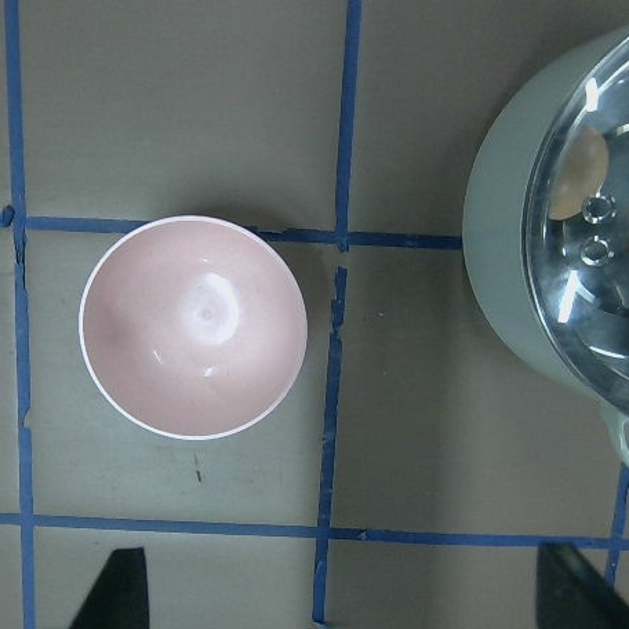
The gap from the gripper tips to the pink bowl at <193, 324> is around 333 mm.
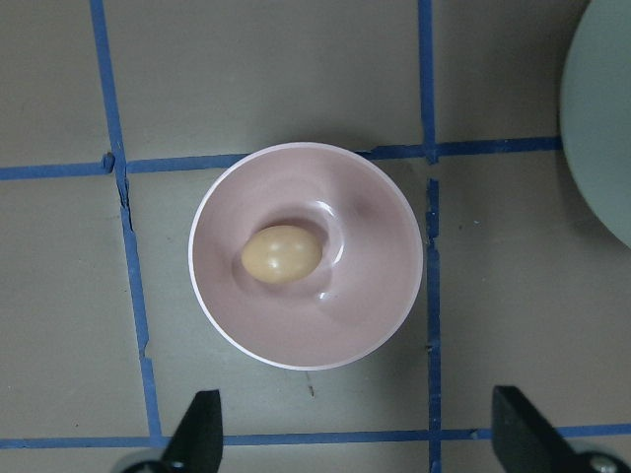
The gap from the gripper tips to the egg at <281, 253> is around 170 mm.
